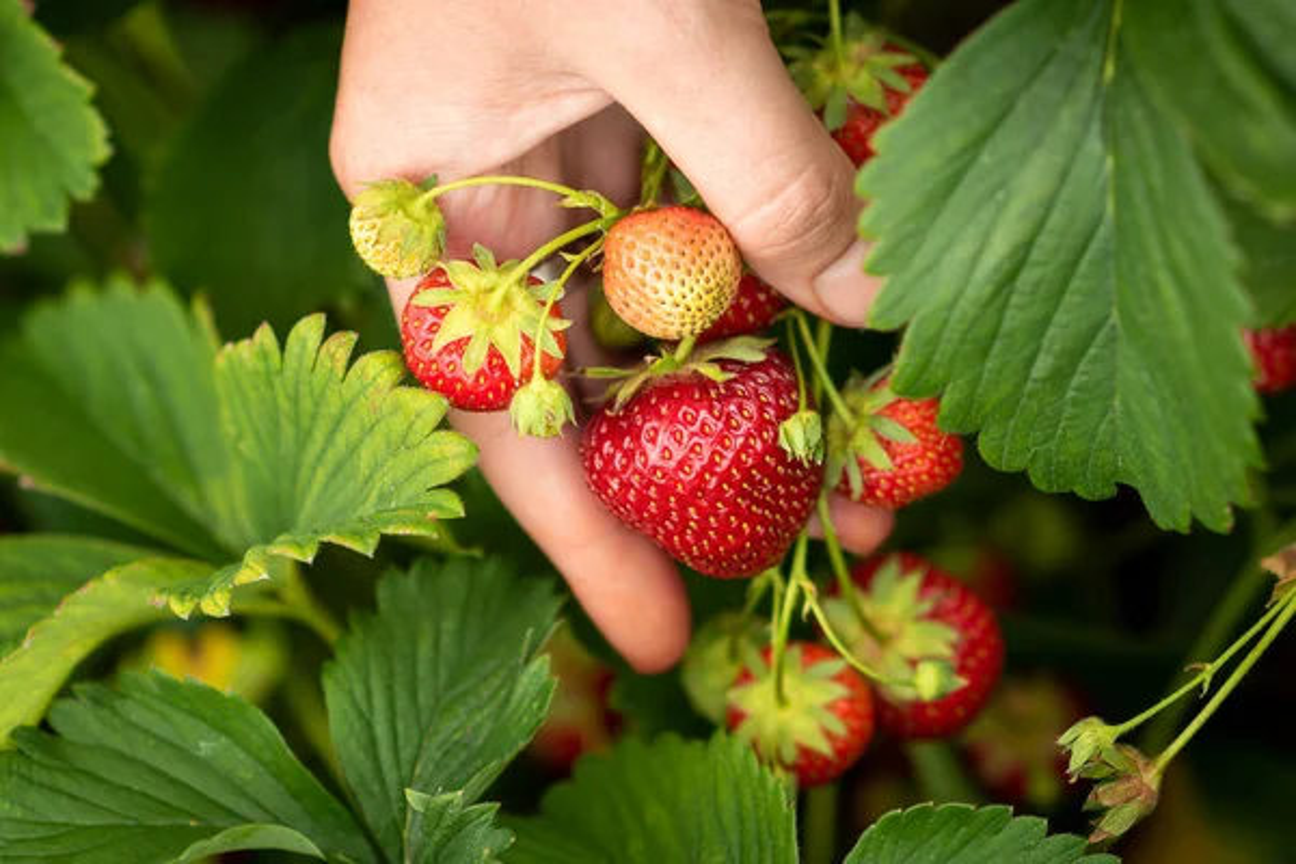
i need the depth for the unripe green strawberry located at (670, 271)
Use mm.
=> 298 millimetres
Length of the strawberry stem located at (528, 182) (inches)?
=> 1.2 inches
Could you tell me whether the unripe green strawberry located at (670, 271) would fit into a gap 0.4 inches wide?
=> no
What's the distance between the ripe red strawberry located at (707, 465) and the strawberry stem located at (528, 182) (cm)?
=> 5.3 centimetres
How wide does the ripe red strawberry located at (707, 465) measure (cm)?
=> 3.6 centimetres
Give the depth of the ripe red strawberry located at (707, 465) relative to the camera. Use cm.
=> 31.9 centimetres
